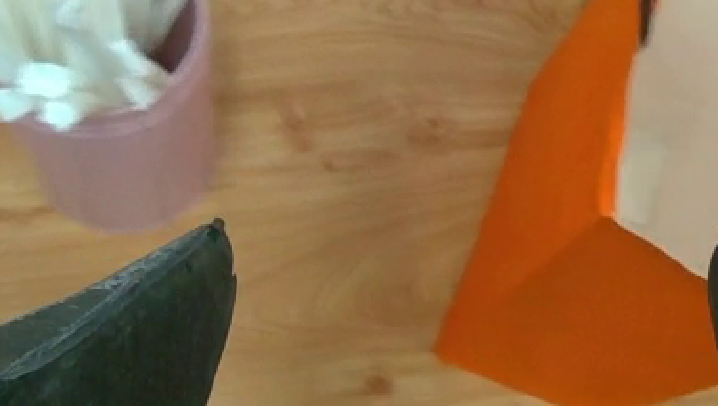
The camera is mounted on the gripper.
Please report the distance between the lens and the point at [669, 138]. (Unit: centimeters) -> 27.7
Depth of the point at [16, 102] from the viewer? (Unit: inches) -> 12.4
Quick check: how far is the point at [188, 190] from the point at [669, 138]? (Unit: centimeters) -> 29.8
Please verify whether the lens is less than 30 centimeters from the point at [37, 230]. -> No.
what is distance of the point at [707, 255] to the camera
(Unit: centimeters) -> 26.5
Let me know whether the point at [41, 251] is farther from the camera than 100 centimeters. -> No.
